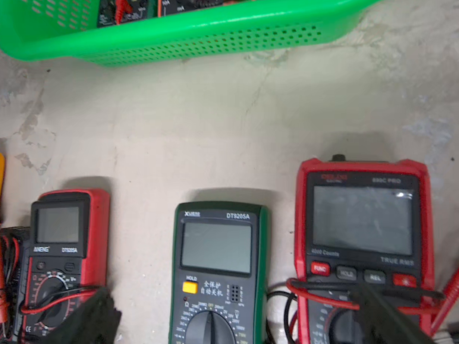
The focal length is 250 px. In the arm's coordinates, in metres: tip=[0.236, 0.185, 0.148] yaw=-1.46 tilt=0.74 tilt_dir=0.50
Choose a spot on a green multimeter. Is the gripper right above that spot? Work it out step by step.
Green multimeter: at (216, 289)
Going straight down, the gripper lands at: (287, 256)
Offset right in the picture ~ -0.053 m
Offset up in the picture ~ -0.023 m
Picture right, in the arm's axes = (cos(yaw), sin(yaw)) = (cos(-1.46), sin(-1.46)) = (0.111, -0.994)
Picture up, in the arm's axes = (-sin(yaw), cos(yaw)) = (0.994, 0.111)
Move = offset right * picture right + offset up * picture up = -0.053 * (0.111, -0.994) + (-0.023) * (0.994, 0.111) = (-0.029, 0.050) m
New position = tip + move = (0.236, 0.185) + (-0.029, 0.050) = (0.207, 0.235) m
Length of the move = sqrt((-0.029)**2 + 0.050**2) = 0.058 m
Lined up (within 0.02 m)? 0.058 >= 0.02, so no
